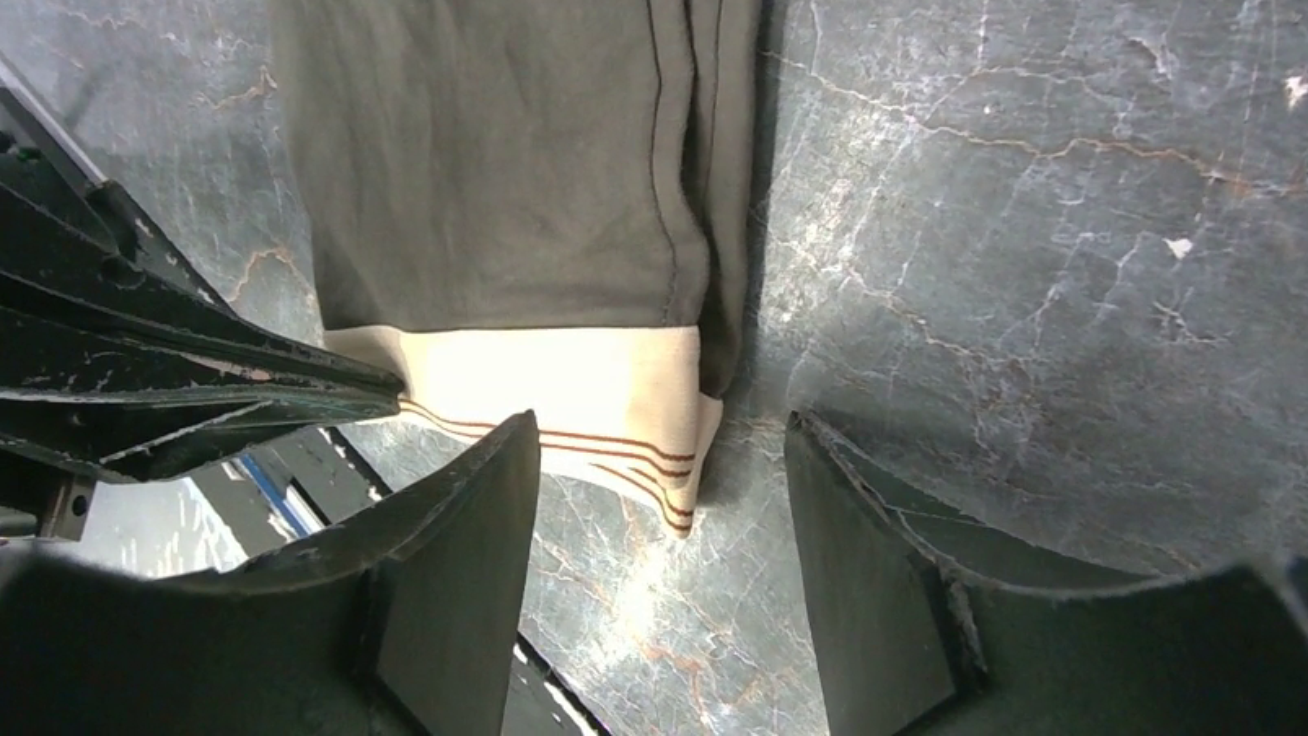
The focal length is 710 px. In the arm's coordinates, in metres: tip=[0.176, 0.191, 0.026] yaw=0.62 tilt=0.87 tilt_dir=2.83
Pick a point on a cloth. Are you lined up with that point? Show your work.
Cloth: at (518, 88)
Where the gripper would land, going straight down: (686, 415)
Gap right in the picture ≈ -0.050 m
Gap up in the picture ≈ 0.073 m
Picture right, in the arm's axes = (cos(yaw), sin(yaw)) = (cos(0.62), sin(0.62)) = (0.814, 0.581)
Picture up, in the arm's axes = (-sin(yaw), cos(yaw)) = (-0.581, 0.814)
Move = gap right × picture right + gap up × picture up = -0.050 × (0.814, 0.581) + 0.073 × (-0.581, 0.814) = (-0.083, 0.030) m
Goal = tip + move = (0.176, 0.191) + (-0.083, 0.030) = (0.093, 0.221) m
Distance to move = √((-0.083)² + 0.030²) = 0.088 m
Lined up (within 0.02 m)? 0.088 ≥ 0.02, so no
